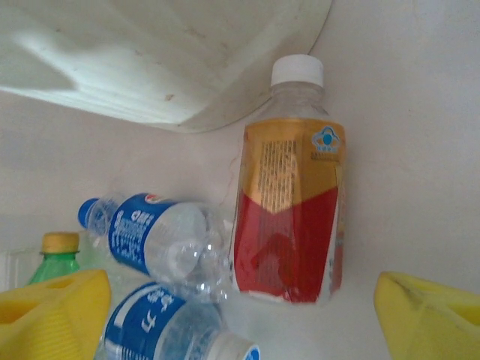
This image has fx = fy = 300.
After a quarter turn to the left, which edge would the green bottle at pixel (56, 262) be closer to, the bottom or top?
bottom
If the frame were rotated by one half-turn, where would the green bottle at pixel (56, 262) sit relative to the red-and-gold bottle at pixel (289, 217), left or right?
right
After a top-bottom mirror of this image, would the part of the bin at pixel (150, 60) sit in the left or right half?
left
